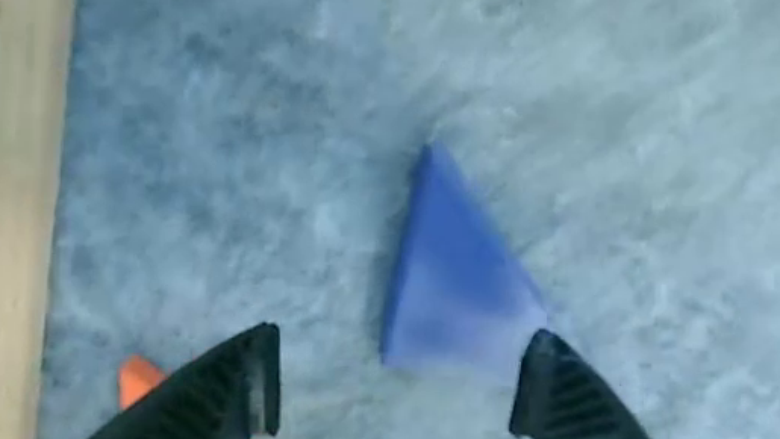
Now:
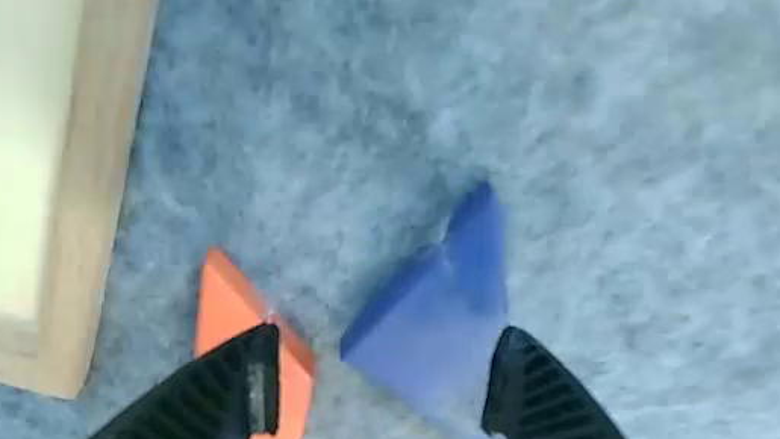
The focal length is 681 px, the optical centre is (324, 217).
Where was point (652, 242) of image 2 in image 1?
[532, 306]
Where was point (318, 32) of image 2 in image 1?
[203, 151]
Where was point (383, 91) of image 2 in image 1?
[268, 195]
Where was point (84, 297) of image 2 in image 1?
[14, 415]
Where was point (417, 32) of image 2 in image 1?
[288, 142]
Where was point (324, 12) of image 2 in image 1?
[206, 134]
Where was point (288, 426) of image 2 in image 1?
out of view
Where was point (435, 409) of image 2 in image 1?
out of view
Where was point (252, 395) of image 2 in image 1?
on the gripper
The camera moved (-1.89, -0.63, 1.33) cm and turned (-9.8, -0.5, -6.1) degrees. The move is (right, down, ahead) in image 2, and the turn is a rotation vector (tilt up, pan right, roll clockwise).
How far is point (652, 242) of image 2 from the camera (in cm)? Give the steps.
In image 1: (532, 306)
Lens distortion: small
With the camera's turn undone = (532, 306) rotated by (9.8, 0.5, 6.1) degrees = (532, 211)
Parallax in x = 532 - 652 = -120 px
Pixels from centre = 532 - 324 = 208 px
Depth = (focal length * move right - pixels from centre * move ahead) / parallax = (681 * (-1.89) - 208 * 1.33) / (-120) = (-1287.09 - 276.64) / (-120) = -1563.73 / (-120) = 13.0 cm
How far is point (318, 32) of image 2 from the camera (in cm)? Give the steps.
In image 1: (203, 151)
Lens distortion: small
With the camera's turn undone = (203, 151) rotated by (9.8, 0.5, 6.1) degrees = (219, 18)
Parallax in x = 219 - 318 = -99 px
Pixels from centre = 219 - 324 = -105 px
Depth = (focal length * move right - pixels from centre * move ahead) / parallax = (681 * (-1.89) - (-105) * 1.33) / (-99) = (-1287.09 - (-139.65)) / (-99) = -1147.44 / (-99) = 11.6 cm
